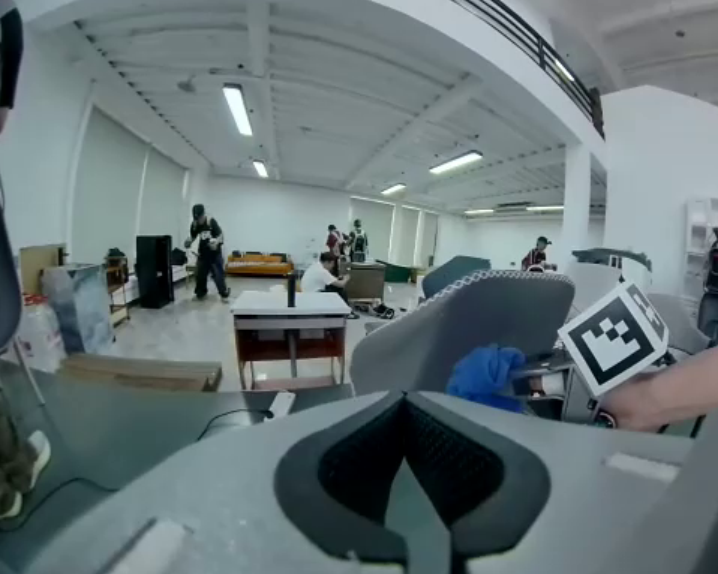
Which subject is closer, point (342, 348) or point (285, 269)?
point (342, 348)

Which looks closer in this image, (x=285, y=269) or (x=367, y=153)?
(x=367, y=153)

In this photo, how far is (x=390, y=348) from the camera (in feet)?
1.012

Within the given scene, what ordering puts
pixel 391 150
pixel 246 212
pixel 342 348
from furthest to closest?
pixel 246 212, pixel 391 150, pixel 342 348

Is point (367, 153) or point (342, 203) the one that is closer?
point (367, 153)

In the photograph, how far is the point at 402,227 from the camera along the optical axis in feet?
17.129

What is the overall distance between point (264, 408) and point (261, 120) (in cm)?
380.4

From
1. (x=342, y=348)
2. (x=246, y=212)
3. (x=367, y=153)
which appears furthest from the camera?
(x=246, y=212)

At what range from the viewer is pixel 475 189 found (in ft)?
14.791

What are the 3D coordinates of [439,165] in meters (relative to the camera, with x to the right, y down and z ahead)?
(1.266, -2.000, 3.260)

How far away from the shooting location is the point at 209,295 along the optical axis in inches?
156.23

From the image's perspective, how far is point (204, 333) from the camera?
2.514 meters

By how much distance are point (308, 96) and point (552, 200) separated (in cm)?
499.4

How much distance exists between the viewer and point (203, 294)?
3805 mm

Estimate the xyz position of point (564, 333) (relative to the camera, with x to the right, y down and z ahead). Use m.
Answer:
(0.162, 0.039, 0.135)

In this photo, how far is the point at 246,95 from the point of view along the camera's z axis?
2.261 m

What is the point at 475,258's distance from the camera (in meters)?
1.004

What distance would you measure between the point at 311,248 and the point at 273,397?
460.3 cm

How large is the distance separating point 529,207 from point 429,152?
270.0cm

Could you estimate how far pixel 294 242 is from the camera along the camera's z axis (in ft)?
17.600

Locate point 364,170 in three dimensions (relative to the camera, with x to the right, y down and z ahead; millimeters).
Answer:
(71, -2414, 4386)

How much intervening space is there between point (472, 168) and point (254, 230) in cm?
497.9

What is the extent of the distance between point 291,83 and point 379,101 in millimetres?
1027
